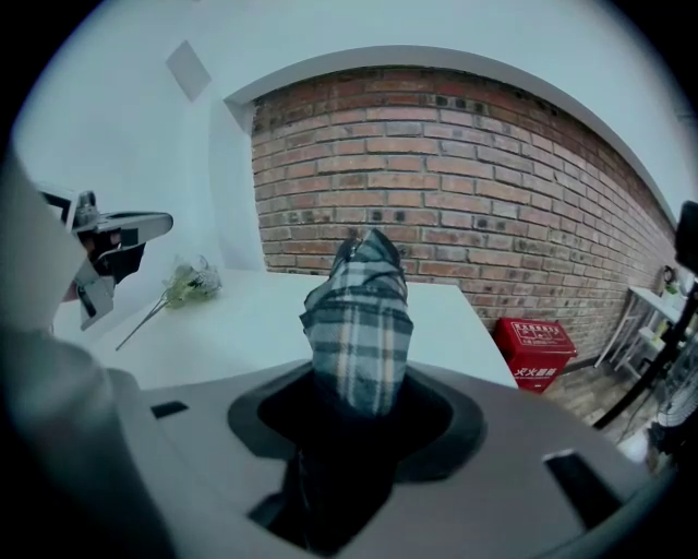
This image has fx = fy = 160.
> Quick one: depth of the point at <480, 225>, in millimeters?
476 mm
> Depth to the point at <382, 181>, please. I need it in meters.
0.500 m
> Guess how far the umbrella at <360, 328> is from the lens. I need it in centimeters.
8.2 cm
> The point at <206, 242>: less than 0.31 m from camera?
No
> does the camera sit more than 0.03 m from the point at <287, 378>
Yes
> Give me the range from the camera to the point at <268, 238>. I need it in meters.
0.673 m
